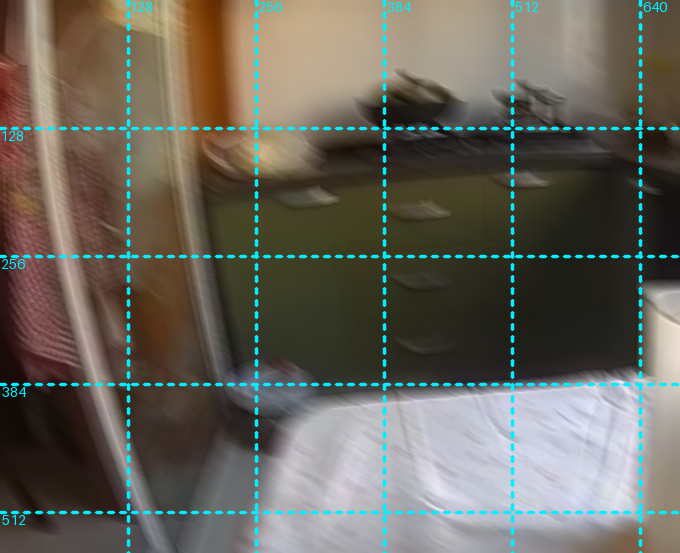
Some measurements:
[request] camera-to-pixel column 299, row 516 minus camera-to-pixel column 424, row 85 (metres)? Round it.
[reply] -1.6 metres
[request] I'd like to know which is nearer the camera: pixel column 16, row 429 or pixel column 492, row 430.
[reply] Pixel column 492, row 430
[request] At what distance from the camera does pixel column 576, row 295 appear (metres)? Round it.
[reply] 1.9 metres
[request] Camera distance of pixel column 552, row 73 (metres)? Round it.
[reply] 2.3 metres
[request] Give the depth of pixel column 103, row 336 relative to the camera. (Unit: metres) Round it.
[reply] 1.2 metres
